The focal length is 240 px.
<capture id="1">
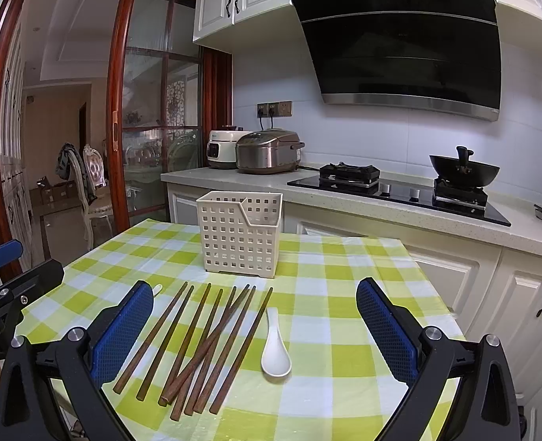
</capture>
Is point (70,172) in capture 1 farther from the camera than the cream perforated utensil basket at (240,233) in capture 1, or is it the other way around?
For point (70,172) in capture 1 versus the cream perforated utensil basket at (240,233) in capture 1, the deeper object is point (70,172) in capture 1.

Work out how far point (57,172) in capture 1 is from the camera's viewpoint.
The estimated depth of point (57,172) in capture 1 from the camera is 63.3 inches.

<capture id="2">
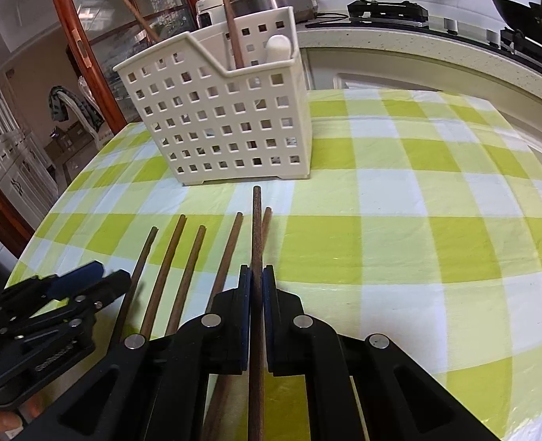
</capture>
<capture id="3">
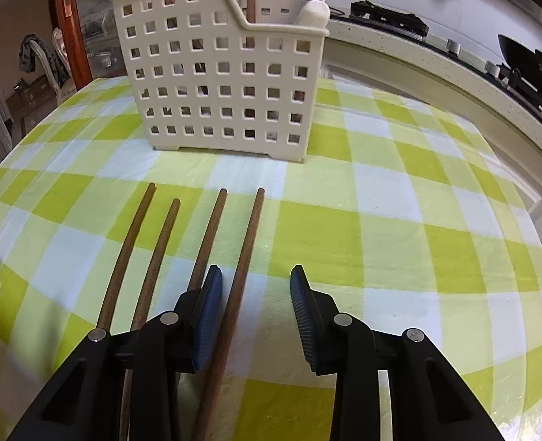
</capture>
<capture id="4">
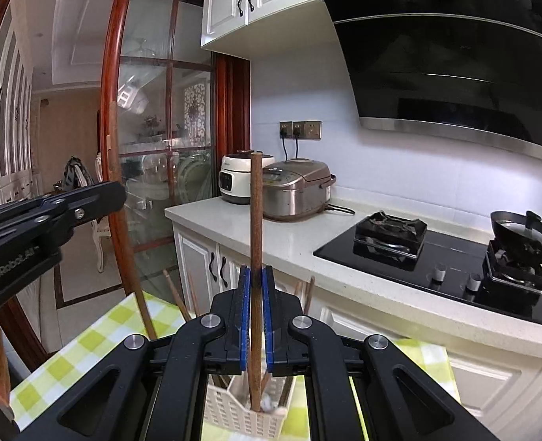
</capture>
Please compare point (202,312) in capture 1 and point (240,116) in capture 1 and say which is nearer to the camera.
Depth-wise, of point (202,312) in capture 1 and point (240,116) in capture 1, the nearer is point (202,312) in capture 1.

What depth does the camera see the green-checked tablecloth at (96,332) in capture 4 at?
The estimated depth of the green-checked tablecloth at (96,332) in capture 4 from the camera is 16.4 inches.

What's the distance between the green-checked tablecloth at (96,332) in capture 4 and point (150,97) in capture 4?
distance from the green-checked tablecloth at (96,332) in capture 4 to point (150,97) in capture 4 is roughly 43.4 inches

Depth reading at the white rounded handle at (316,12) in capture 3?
The range from the camera to the white rounded handle at (316,12) in capture 3 is 3.9 inches.

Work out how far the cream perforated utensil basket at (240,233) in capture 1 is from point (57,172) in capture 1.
Measured in 3D, the distance from the cream perforated utensil basket at (240,233) in capture 1 to point (57,172) in capture 1 is 91.7 inches.

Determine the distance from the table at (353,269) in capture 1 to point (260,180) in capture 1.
Measured point to point, the table at (353,269) in capture 1 and point (260,180) in capture 1 are 22.9 inches apart.

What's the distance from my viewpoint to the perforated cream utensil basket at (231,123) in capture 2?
From the lens, the perforated cream utensil basket at (231,123) in capture 2 is about 7.2 inches away.

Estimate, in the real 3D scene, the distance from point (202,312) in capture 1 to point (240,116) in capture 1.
Point (202,312) in capture 1 and point (240,116) in capture 1 are 58.4 inches apart.

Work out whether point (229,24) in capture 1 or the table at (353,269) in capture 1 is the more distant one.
Of point (229,24) in capture 1 and the table at (353,269) in capture 1, the more remote from the camera is point (229,24) in capture 1.

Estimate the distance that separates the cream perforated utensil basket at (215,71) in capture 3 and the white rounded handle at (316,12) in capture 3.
In the real scene, the cream perforated utensil basket at (215,71) in capture 3 and the white rounded handle at (316,12) in capture 3 are separated by 3.0 inches, point to point.

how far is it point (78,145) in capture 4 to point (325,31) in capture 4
Going straight from point (78,145) in capture 4 to point (325,31) in capture 4 covers 199.3 inches.

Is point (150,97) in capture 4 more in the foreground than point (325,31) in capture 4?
nope

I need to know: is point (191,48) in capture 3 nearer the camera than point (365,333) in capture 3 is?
nope

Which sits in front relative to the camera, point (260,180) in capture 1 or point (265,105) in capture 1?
From the camera's viewpoint, the closer of point (260,180) in capture 1 and point (265,105) in capture 1 is point (260,180) in capture 1.

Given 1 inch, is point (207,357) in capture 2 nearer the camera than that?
nope

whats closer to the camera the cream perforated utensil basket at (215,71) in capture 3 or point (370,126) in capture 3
Of the cream perforated utensil basket at (215,71) in capture 3 and point (370,126) in capture 3, the one in front from the camera's view is the cream perforated utensil basket at (215,71) in capture 3.

